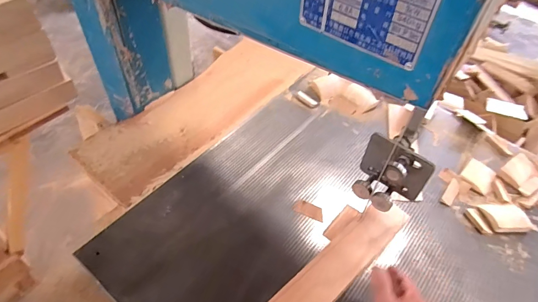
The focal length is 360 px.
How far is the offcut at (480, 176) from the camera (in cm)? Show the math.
Opposite edges: (462, 169), (490, 189)
Actual span ~ 7.0 cm
Span in the image = sqrt((490 - 462)**2 + (189 - 169)**2) = 34 px
Distance from the camera = focal length * actual span / span in the image = 360 * 7.0 / 34 = 74.1 cm
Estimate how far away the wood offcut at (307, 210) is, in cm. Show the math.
Opposite edges: (294, 203), (322, 216)
Actual span ~ 5.7 cm
Span in the image = sqrt((322 - 294)**2 + (216 - 203)**2) = 31 px
Distance from the camera = focal length * actual span / span in the image = 360 * 5.7 / 31 = 66.2 cm
